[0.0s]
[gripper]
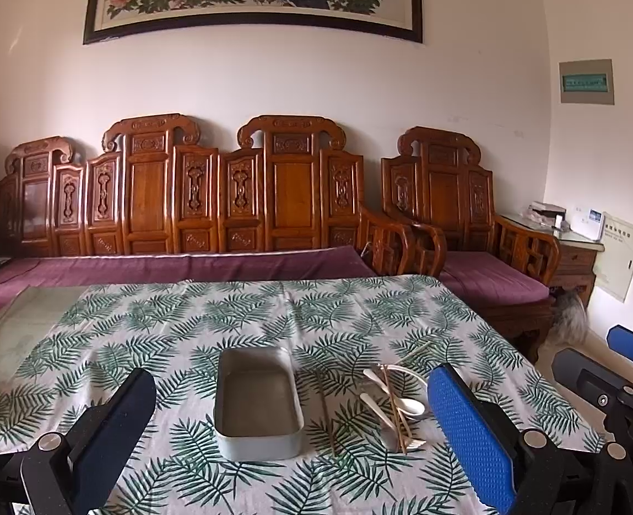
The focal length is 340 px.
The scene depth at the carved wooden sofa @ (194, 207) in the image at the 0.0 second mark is 1.52 m.
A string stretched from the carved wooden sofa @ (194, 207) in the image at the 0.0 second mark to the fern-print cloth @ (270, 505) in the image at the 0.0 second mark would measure 1.41 m.
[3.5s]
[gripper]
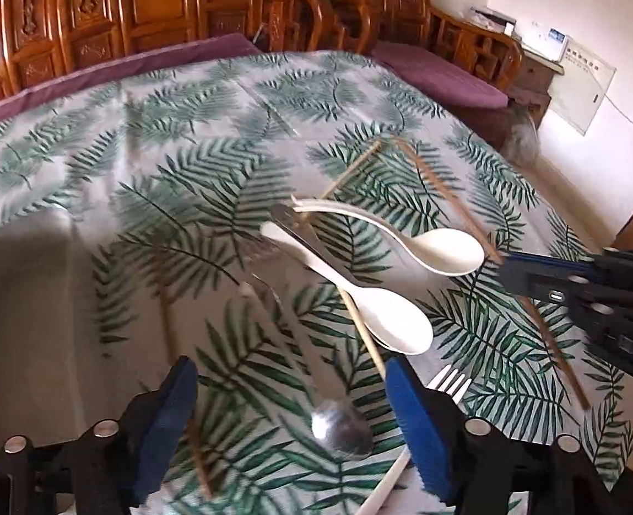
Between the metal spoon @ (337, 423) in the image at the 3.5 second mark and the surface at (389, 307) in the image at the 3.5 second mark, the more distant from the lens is the surface at (389, 307) in the image at the 3.5 second mark.
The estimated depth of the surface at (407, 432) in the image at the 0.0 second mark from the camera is 0.46 m.
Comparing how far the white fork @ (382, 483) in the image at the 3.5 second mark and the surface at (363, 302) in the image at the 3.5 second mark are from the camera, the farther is the surface at (363, 302) in the image at the 3.5 second mark.
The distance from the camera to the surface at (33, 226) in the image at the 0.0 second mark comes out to 1.37 m.
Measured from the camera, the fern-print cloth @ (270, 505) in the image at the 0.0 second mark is 0.33 m away.
